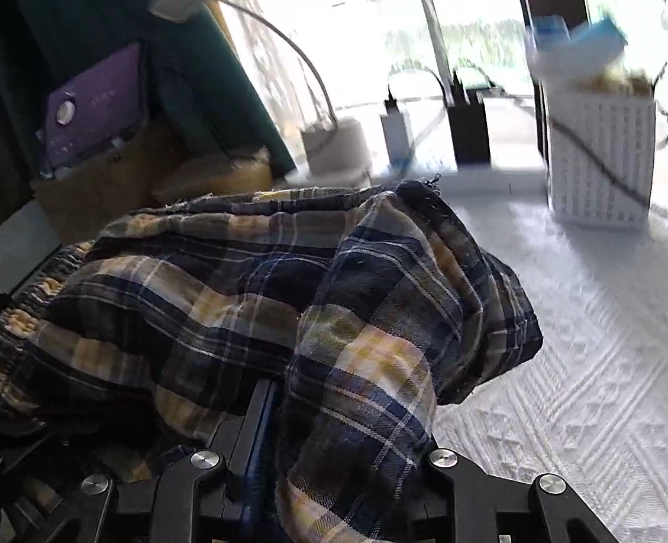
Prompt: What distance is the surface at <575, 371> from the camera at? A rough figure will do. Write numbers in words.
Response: Sixteen centimetres.

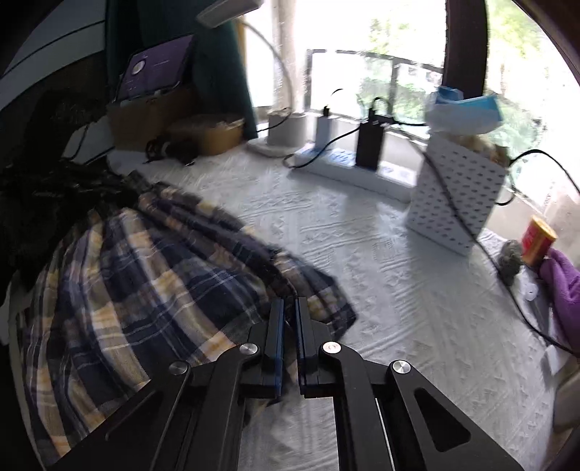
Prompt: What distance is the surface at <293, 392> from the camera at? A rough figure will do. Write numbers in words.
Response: Twelve centimetres.

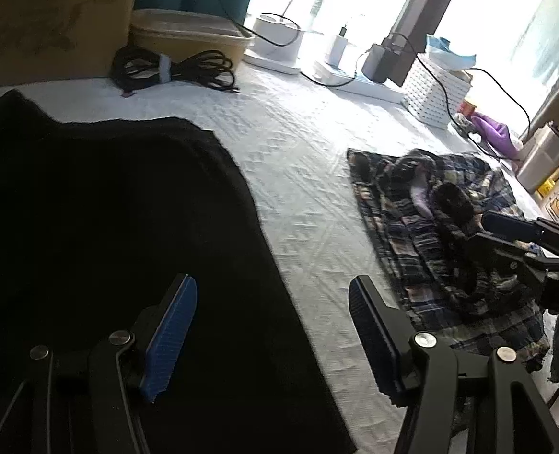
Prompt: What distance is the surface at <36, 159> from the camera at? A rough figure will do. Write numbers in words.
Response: Fourteen centimetres.

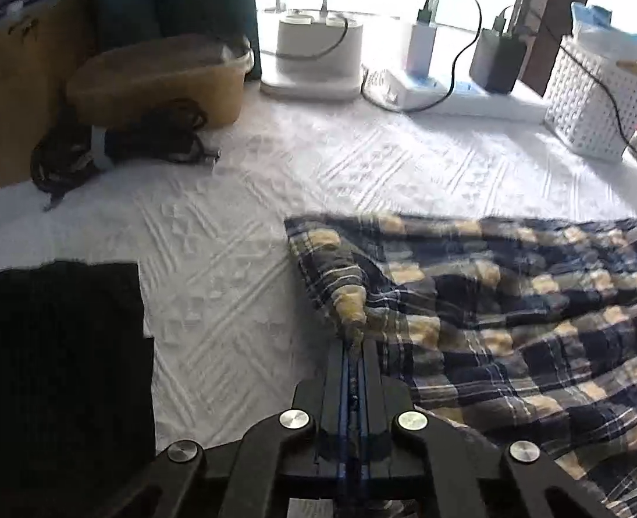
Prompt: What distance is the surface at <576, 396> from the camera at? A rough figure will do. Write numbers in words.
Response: Fourteen centimetres.

